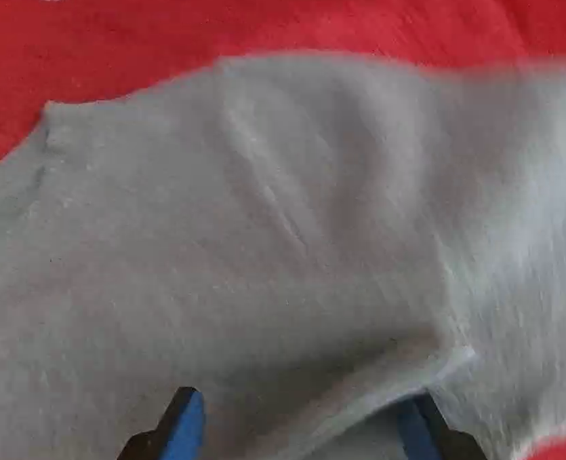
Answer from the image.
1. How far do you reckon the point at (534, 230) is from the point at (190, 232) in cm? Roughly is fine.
The point at (190, 232) lies at a distance from the point at (534, 230) of about 13 centimeters.
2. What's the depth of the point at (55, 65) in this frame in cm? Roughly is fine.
The camera sees the point at (55, 65) at a depth of 18 centimeters.
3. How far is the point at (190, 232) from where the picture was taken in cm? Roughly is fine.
The estimated depth of the point at (190, 232) from the camera is 16 centimeters.
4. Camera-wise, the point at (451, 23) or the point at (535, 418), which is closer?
The point at (451, 23) and the point at (535, 418) differ in depth, and the closer of them is the point at (535, 418).
